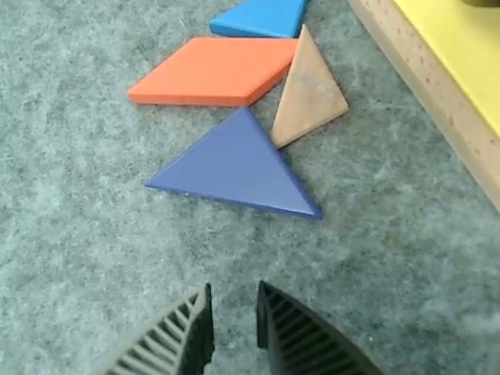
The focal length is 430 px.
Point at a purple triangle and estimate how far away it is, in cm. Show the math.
Position in the image: (233, 168)
Endpoints: (233, 204), (251, 111)
Size in pixels = √((251 - 233)² + (204 - 111)²) = 95 px
Physical size ≈ 3.4 cm
Distance from the camera = focal length × physical size / size in pixels = 430 × 3.4 / 95 = 15.4 cm
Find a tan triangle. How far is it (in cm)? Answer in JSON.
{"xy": [309, 91], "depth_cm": 15.8}
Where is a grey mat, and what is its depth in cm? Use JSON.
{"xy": [47, 241], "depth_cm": 17.2}
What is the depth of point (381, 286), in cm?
14.8
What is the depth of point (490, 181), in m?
0.147
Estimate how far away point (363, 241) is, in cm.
15.2
